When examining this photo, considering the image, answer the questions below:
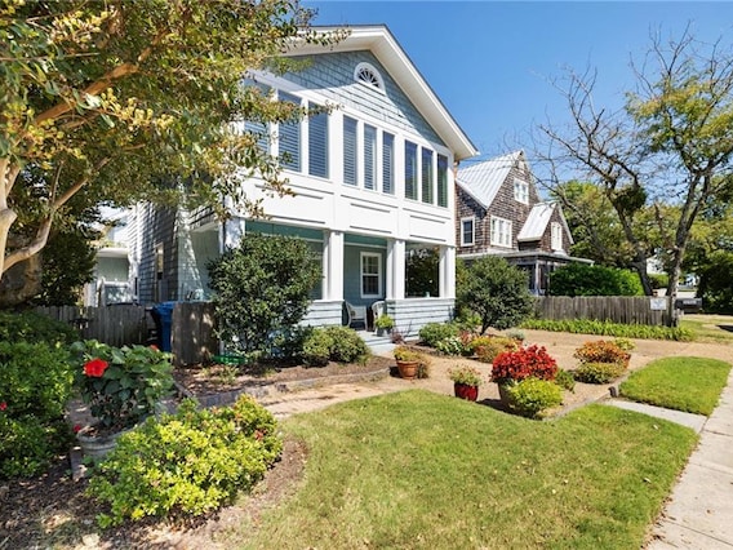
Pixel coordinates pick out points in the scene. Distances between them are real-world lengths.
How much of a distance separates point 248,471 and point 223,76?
125 inches

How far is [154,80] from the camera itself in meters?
2.91

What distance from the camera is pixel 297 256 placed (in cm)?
793

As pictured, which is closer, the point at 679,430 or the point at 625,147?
the point at 679,430

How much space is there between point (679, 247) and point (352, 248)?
48.1ft

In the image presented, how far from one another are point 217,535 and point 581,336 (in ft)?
52.4

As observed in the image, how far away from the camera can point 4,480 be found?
11.0ft

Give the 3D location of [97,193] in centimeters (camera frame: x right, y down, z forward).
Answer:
(-411, -125, 595)

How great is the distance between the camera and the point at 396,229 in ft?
39.9

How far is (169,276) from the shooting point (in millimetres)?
10823

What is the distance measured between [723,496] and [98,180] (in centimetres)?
759

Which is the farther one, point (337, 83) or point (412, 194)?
point (412, 194)

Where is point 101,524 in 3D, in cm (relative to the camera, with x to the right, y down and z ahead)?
(-183, 172, 269)

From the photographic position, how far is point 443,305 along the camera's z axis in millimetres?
13957

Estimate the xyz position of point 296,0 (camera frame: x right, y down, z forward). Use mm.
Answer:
(-849, -3289, 4780)

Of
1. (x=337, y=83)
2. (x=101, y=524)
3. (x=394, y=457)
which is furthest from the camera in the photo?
(x=337, y=83)

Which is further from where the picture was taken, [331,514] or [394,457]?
[394,457]

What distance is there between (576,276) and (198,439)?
20512mm

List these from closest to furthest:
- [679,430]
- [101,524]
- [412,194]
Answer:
[101,524], [679,430], [412,194]

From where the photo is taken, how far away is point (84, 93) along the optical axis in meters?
2.22

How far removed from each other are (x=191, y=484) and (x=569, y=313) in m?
18.0

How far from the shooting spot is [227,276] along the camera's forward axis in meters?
7.49

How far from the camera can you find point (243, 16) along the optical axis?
3.66 m
